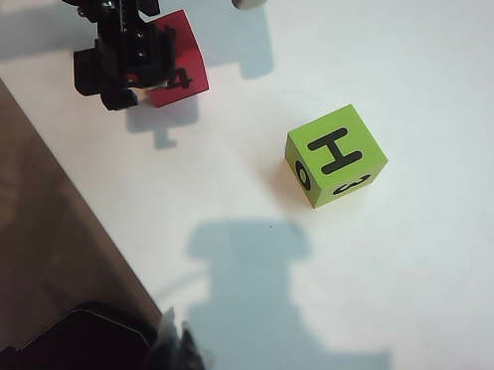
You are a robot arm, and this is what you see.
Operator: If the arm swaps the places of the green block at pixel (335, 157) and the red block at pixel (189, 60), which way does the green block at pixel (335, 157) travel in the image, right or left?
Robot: left
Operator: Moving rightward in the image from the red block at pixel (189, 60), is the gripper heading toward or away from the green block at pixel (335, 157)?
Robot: toward
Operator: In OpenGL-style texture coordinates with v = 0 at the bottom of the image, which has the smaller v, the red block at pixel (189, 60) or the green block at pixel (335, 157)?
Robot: the green block
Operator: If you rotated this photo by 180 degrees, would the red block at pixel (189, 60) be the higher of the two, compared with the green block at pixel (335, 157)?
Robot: no
